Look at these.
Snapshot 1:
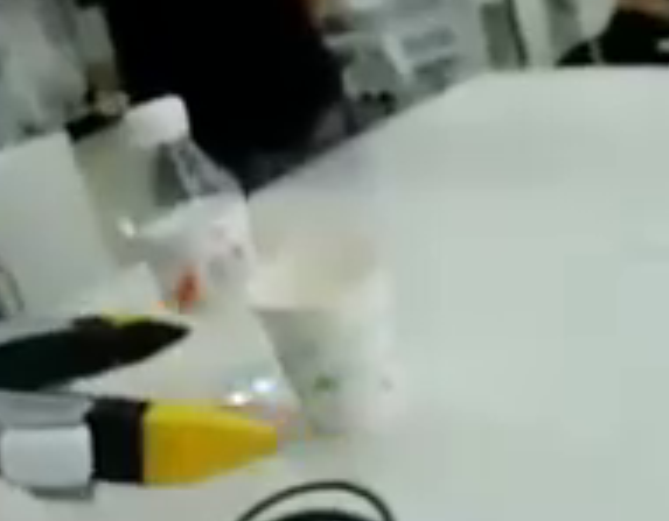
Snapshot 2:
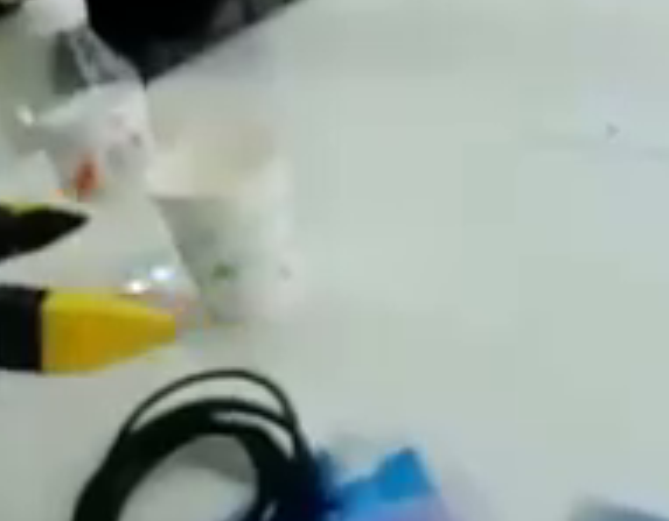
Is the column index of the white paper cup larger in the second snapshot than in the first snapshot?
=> no
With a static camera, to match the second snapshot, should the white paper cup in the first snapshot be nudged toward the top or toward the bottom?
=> toward the top
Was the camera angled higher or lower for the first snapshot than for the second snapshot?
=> higher
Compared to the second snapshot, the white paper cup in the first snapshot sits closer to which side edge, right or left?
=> right
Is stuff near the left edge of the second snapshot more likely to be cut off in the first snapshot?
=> no
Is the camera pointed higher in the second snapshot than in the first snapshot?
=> no
